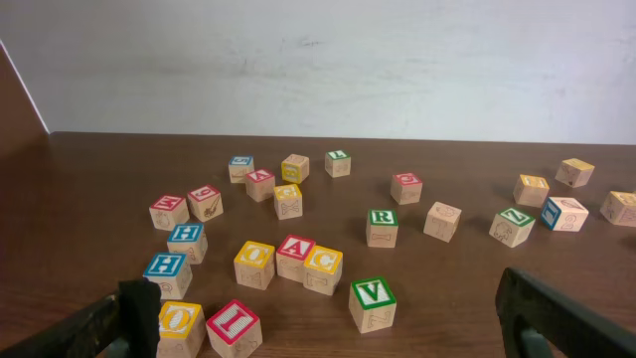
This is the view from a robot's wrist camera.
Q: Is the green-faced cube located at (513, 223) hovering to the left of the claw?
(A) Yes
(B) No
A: (B)
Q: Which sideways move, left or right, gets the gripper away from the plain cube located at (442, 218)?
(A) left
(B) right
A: (A)
